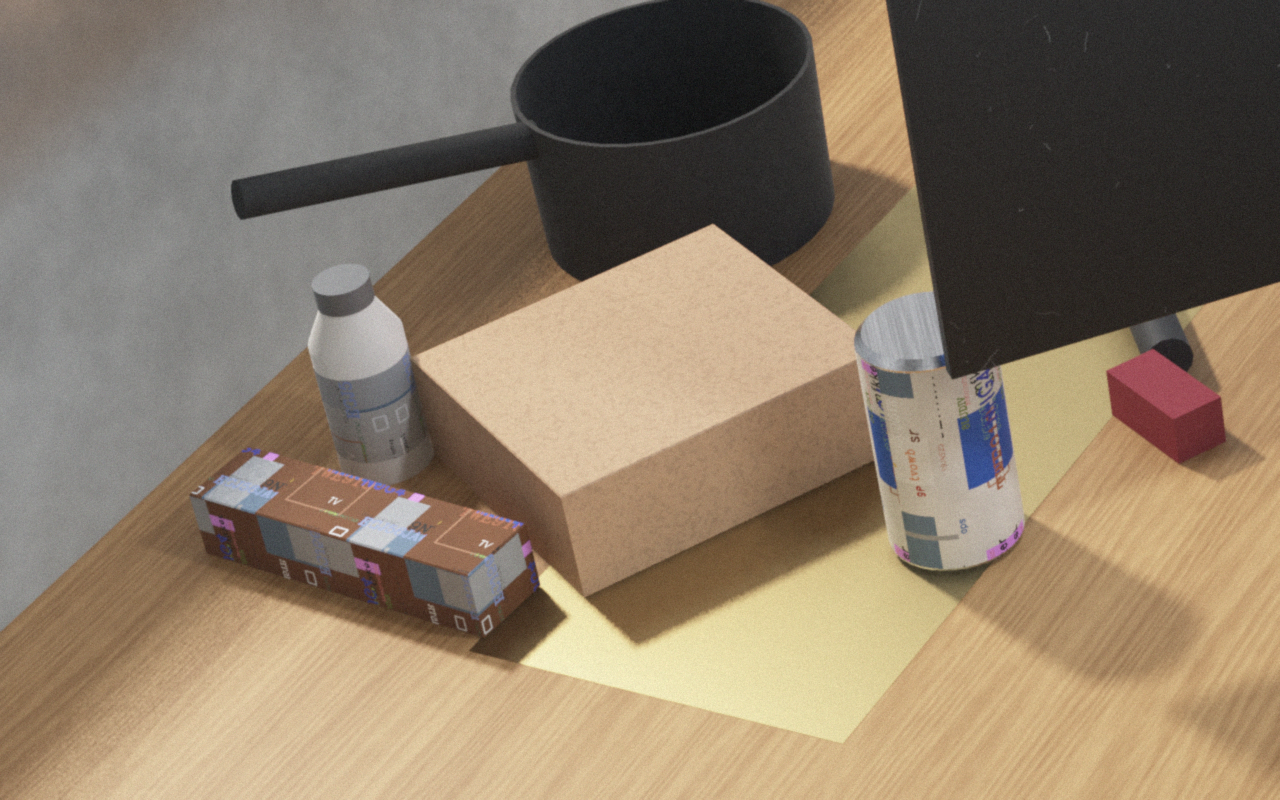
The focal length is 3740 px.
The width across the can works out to 0.2 feet.
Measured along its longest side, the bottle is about 0.4 feet.
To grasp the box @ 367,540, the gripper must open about 0.2 feet.
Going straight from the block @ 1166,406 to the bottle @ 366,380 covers 1.3 feet.
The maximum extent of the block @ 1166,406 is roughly 0.2 feet.
